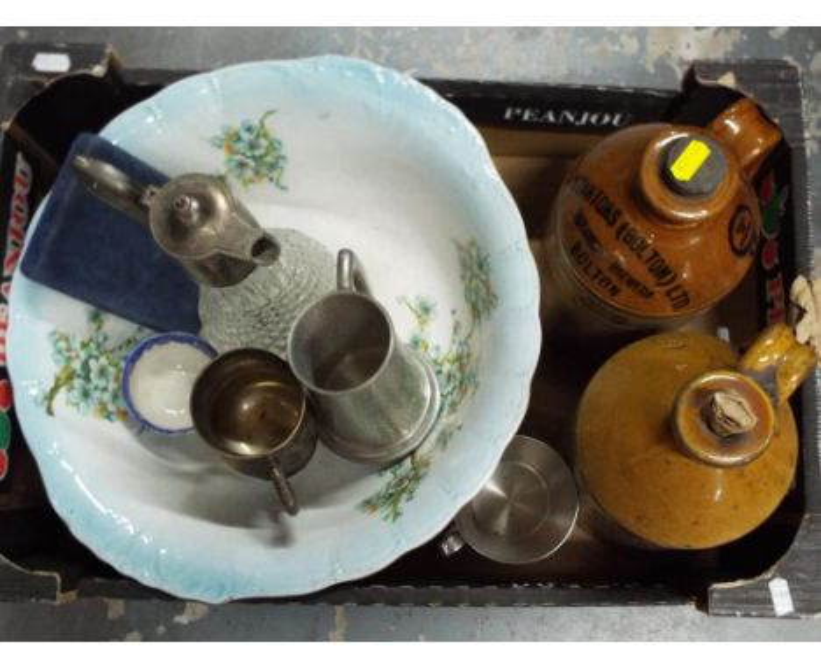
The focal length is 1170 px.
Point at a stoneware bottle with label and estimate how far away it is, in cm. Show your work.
Position in the image: (655, 225)
Edges: (546, 330), (765, 118)
Size in the image = √((765 − 546)² + (330 − 118)²) = 305 px
Actual size ≈ 21.3 cm
Depth = focal length × actual size / size in the image = 1170 × 21.3 / 305 = 81.7 cm
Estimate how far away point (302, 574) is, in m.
0.716
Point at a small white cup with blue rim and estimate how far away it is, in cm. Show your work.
Position in the image: (164, 381)
Edges: (148, 428), (179, 334)
Size in the image = √((179 − 148)² + (428 − 334)²) = 99 px
Actual size ≈ 7.1 cm
Depth = focal length × actual size / size in the image = 1170 × 7.1 / 99 = 83.9 cm
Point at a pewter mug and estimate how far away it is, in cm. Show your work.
Position in the image: (362, 372)
Edges: (339, 253), (397, 458)
Size in the image = √((397 − 339)² + (458 − 253)²) = 213 px
Actual size ≈ 13.2 cm
Depth = focal length × actual size / size in the image = 1170 × 13.2 / 213 = 72.5 cm
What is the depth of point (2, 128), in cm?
86.1
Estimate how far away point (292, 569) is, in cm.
71.8
